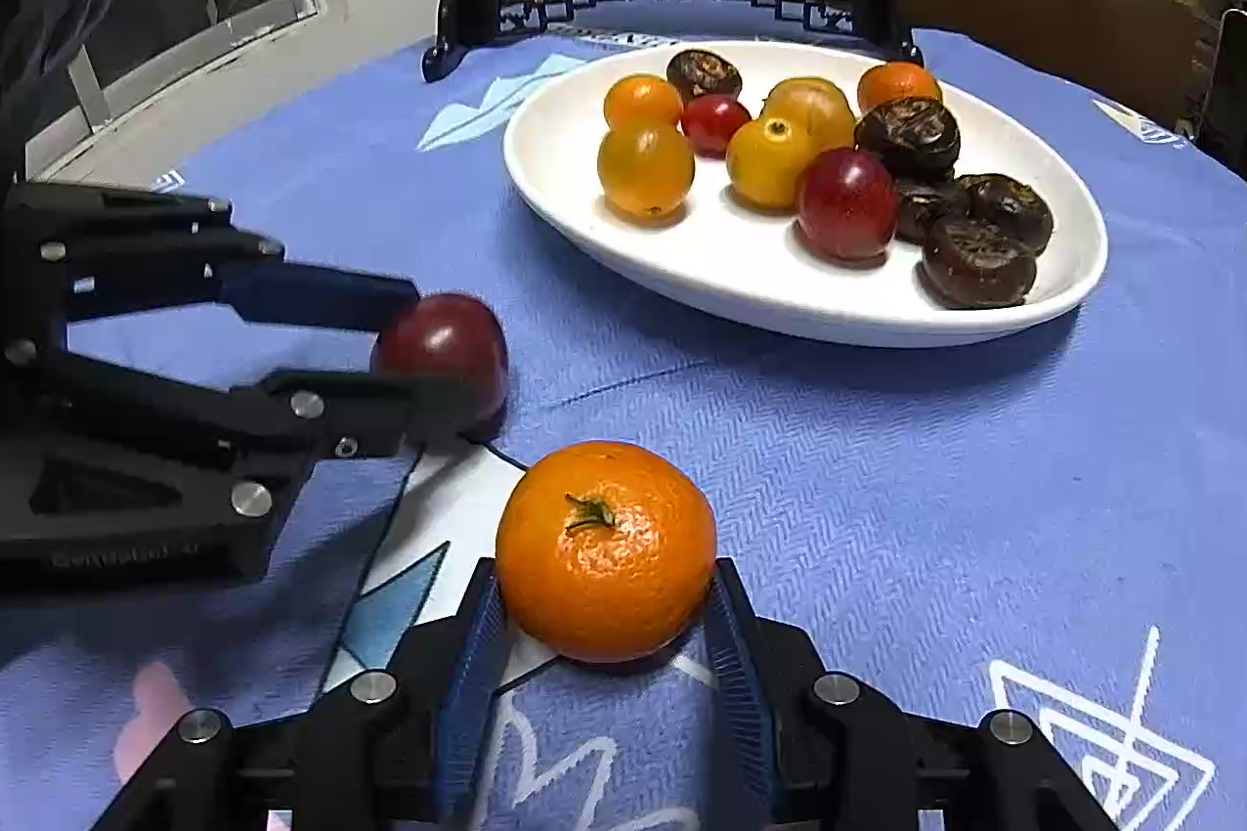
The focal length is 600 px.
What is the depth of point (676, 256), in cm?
20.4
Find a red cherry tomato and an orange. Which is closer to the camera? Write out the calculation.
Red cherry tomato: at (709, 120), depth ≈ 23.5 cm
Orange: at (606, 544), depth ≈ 10.1 cm
Compare the depths: 10.1 < 23.5
Closer: orange
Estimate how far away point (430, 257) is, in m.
0.23
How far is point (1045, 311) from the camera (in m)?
0.14
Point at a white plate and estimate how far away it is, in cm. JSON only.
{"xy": [731, 261], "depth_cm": 20.0}
